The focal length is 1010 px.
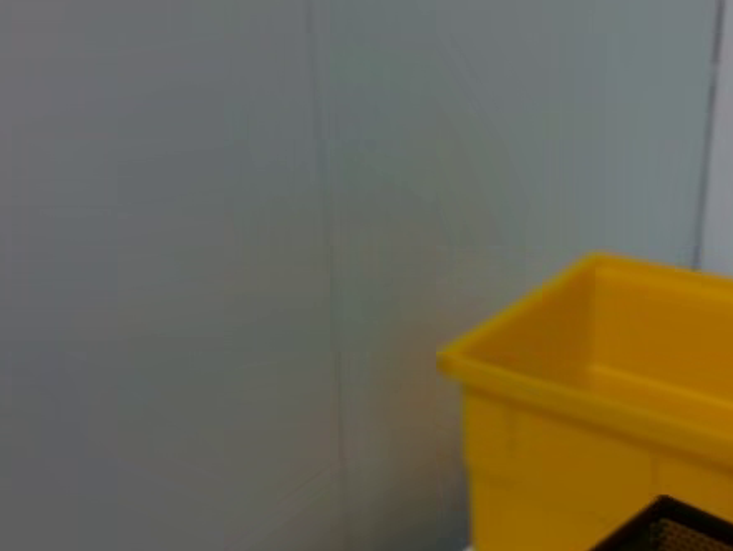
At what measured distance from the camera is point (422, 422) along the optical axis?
0.506m

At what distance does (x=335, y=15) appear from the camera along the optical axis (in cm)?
39.8

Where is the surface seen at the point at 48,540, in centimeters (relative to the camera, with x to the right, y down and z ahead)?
(-10.9, 9.1, 34.0)

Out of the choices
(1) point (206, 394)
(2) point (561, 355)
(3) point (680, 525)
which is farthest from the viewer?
(2) point (561, 355)

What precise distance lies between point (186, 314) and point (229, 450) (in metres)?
0.066

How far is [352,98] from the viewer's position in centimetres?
41.6

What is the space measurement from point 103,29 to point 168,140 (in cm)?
4.4

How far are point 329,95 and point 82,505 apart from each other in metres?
0.183

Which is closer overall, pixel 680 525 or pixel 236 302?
pixel 680 525

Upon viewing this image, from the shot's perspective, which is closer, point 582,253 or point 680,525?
point 680,525

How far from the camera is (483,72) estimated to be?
48.7 cm

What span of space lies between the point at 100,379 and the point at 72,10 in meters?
0.121

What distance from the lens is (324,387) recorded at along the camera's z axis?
438 millimetres

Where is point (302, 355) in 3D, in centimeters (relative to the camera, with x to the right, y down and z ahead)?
(-2.7, 3.4, 42.3)

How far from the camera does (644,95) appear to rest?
0.633m

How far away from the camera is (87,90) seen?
1.038ft

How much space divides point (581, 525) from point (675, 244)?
35.3 cm

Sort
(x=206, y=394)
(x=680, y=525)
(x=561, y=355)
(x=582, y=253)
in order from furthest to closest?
(x=582, y=253) → (x=561, y=355) → (x=206, y=394) → (x=680, y=525)

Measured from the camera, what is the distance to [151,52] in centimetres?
33.3

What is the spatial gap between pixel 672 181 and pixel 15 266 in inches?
19.71

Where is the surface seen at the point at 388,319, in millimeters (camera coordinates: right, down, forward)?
(10, 20, 466)

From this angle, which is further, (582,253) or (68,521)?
(582,253)

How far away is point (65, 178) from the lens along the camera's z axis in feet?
1.037
